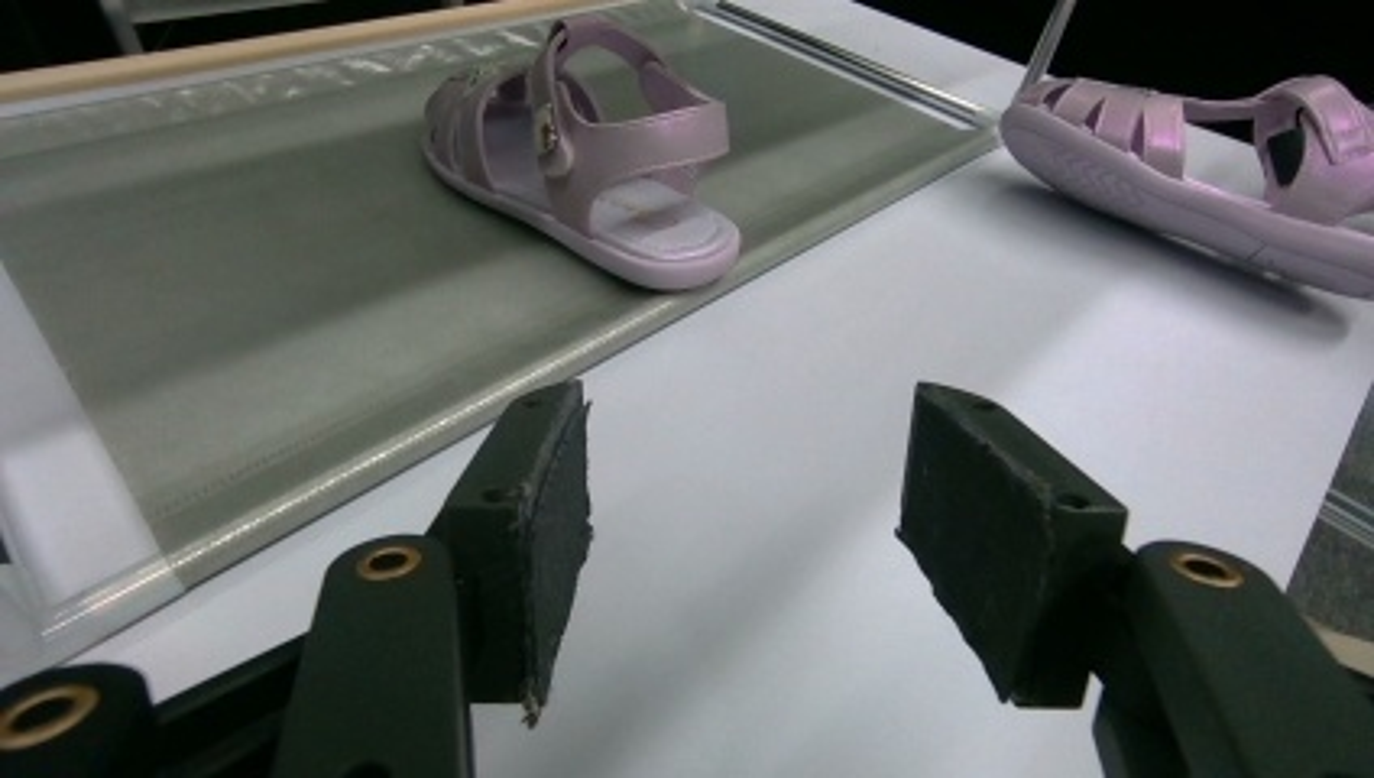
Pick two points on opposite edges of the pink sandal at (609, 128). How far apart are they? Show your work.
True span ~ 8.2 cm
Edges: (551, 237), (651, 51)
Span in the image = sqrt((651 - 551)**2 + (237 - 51)**2) = 211 px
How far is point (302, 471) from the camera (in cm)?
19.4
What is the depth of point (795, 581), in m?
0.19
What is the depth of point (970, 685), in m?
0.17
